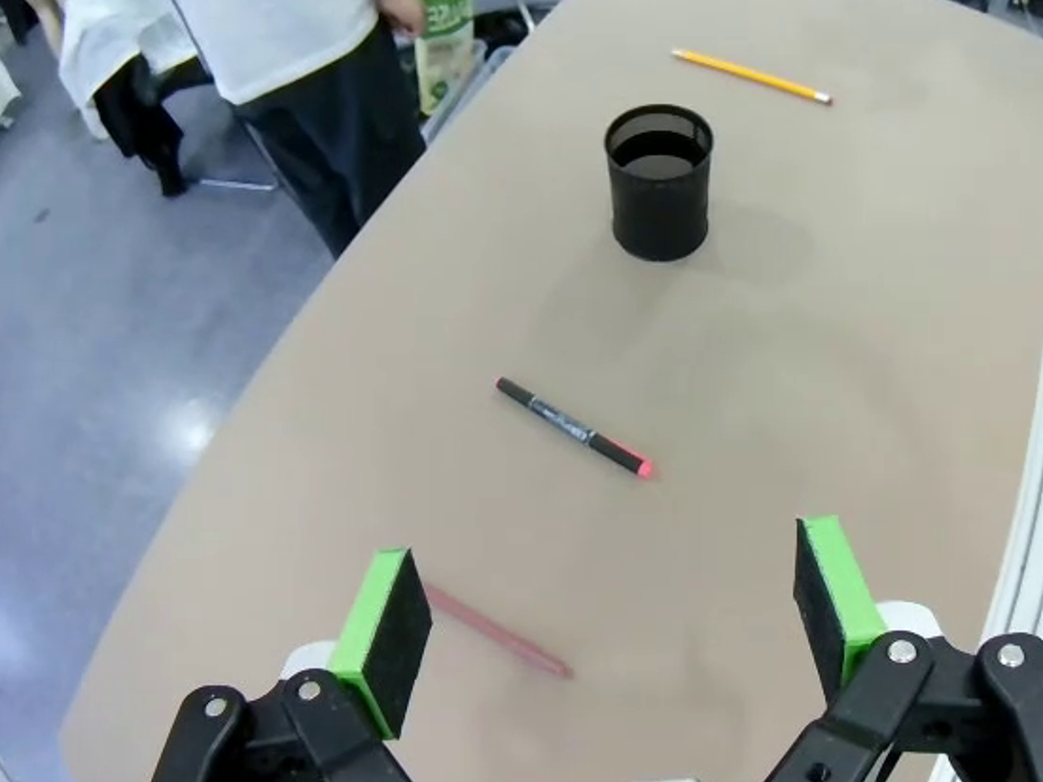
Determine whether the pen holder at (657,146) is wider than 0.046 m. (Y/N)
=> Y
